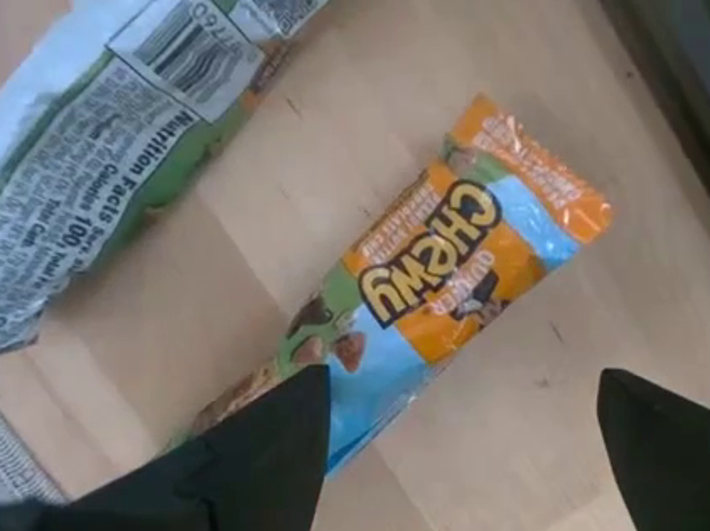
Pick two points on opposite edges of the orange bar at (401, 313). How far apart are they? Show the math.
True size ~ 3.0 cm
Edges: (339, 259), (450, 355)
Apparent size = sqrt((450 - 339)**2 + (355 - 259)**2) = 147 px
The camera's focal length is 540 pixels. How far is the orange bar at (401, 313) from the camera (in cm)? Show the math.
Depth = focal length * true size / apparent size = 540 * 3.0 / 147 = 11.0 cm
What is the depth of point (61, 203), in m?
0.103
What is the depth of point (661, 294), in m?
0.121
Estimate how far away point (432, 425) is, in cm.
13.1
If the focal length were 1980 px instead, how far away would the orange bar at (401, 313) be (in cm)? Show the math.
Depth = focal length * true size / apparent size = 1980 * 3.0 / 147 = 40.4 cm
